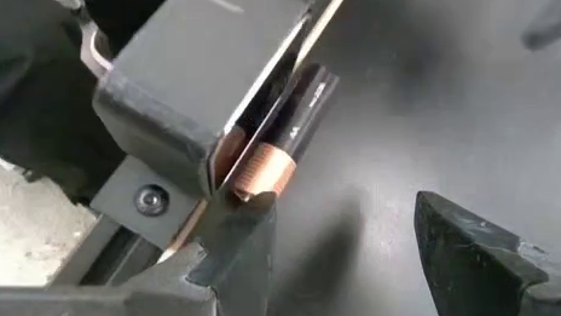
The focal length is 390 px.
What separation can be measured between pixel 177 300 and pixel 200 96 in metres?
0.039

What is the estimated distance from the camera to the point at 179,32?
0.251 feet

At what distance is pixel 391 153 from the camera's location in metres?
0.152

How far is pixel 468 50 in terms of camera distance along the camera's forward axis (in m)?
0.176

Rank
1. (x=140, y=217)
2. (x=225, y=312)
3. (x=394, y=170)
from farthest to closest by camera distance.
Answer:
(x=394, y=170) > (x=140, y=217) > (x=225, y=312)

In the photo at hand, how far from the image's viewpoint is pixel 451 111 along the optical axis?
6.46 inches

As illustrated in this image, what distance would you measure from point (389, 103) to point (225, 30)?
0.319 ft

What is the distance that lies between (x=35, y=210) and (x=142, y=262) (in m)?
0.727

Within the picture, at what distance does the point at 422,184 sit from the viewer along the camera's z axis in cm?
15.1

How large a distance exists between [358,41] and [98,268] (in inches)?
4.95

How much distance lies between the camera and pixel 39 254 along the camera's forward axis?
0.715 m

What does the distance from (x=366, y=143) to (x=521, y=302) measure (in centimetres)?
9.6

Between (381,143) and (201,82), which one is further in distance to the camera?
(381,143)

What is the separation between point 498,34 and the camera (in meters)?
0.183

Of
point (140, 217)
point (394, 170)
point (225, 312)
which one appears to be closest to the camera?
point (225, 312)

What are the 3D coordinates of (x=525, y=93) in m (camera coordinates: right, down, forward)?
(0.116, -0.030, 0.176)

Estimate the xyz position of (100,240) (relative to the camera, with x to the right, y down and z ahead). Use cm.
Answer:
(-5.1, 2.3, 11.5)

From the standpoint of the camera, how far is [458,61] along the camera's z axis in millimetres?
173

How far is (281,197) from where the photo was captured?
13.6cm

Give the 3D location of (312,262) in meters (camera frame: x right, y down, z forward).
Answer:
(0.011, 0.035, 0.134)

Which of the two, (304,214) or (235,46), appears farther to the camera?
(304,214)

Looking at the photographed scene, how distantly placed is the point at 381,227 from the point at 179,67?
0.097 metres
